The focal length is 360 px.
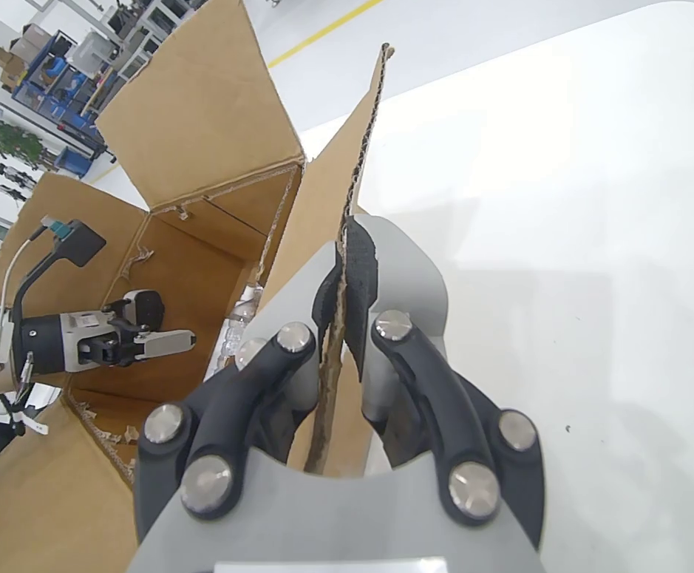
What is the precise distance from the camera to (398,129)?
1.439 feet

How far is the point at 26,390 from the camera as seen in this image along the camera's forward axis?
12.74 inches

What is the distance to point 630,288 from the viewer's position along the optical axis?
0.766 ft

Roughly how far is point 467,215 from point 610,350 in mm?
163

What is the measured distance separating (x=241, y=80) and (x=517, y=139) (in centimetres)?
25.7

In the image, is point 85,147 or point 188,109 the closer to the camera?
point 188,109

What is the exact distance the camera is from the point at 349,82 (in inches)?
67.32

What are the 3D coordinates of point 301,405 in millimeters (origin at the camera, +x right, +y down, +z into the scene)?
(-12, 29, 93)

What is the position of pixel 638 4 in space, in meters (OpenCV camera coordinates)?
(0.877, -0.834, 0.890)

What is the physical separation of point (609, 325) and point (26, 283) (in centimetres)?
48.3

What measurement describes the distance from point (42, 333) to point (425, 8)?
6.411ft

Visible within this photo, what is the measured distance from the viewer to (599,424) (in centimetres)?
22.4

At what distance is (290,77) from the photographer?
2185 mm

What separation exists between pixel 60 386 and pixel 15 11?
7.528 metres

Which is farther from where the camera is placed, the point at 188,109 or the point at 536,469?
the point at 188,109

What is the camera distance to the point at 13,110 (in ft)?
16.005

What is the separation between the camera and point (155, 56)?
0.273m

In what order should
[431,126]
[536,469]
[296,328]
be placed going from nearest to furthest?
[536,469]
[296,328]
[431,126]

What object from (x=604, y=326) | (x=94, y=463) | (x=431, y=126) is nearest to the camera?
(x=604, y=326)

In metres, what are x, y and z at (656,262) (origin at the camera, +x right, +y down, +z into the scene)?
(0.208, -0.014, 0.228)

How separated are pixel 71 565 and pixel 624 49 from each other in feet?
1.860

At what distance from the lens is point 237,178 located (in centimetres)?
32.1

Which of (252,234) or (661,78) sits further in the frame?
(252,234)
